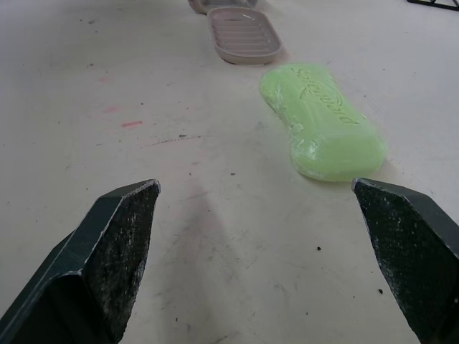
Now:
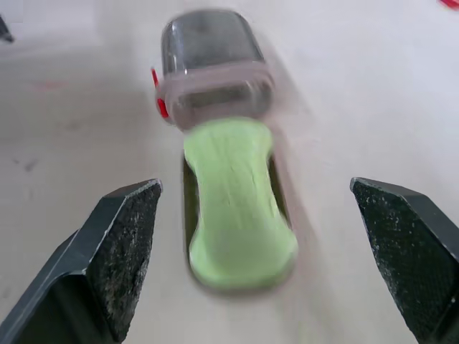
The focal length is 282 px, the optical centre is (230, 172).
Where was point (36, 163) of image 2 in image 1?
[93, 24]
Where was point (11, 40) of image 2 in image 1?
out of view
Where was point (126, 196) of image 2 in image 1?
on the gripper
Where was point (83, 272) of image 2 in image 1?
on the gripper
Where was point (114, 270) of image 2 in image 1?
on the gripper
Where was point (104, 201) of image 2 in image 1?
on the gripper
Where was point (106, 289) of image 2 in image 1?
on the gripper
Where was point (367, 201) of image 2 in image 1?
on the gripper
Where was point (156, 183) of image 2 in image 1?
on the gripper
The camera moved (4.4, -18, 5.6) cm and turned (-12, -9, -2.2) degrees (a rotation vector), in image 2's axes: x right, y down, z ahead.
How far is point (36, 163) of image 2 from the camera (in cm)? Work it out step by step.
Match in image 1: (93, 24)
Lens distortion: small
Without the rotation = (93, 24) rotated by (12, 9, 2.2) degrees = (136, -54)
Disparity in y = -54 - 163 = -217 px
Pixels from centre = -54 - 172 = -226 px
Depth = (focal length · move down - pixels from centre · move ahead) / disparity = (282 · (-18) - (-226) · 5.6) / (-217) = (-5076 - (-1265.6)) / (-217) = -3810.4 / (-217) = 17.6 cm
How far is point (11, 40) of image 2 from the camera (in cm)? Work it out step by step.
Match in image 1: out of view, so can't triangulate
Estimated depth ≈ 24.3 cm
